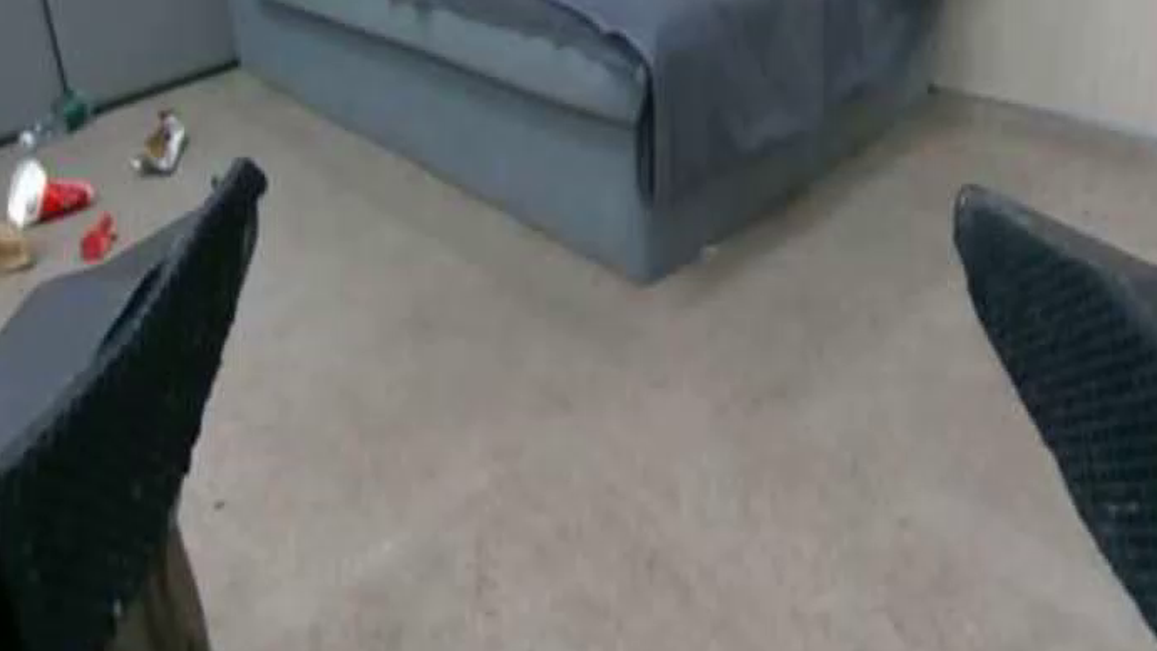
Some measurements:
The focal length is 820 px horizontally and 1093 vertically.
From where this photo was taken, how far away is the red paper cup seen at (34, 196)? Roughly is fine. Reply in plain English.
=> It's about 1386 mm away.
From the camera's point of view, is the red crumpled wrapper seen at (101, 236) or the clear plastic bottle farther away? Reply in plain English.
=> My answer is the clear plastic bottle.
